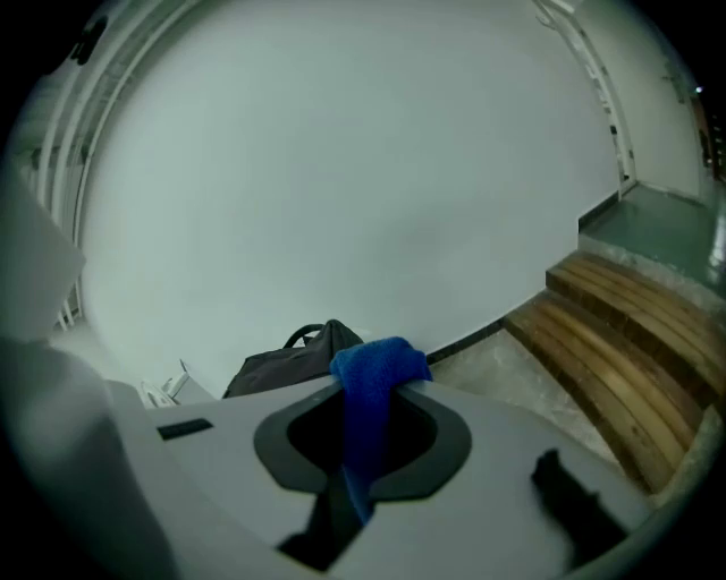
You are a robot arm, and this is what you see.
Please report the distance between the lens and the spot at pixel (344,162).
~48.0 centimeters
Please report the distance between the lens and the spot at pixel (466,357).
~76.2 centimeters
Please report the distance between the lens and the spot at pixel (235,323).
~73.4 centimeters
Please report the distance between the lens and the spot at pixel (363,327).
~76.4 centimeters
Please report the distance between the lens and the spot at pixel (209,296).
~66.9 centimeters
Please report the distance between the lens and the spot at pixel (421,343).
~80.2 centimeters
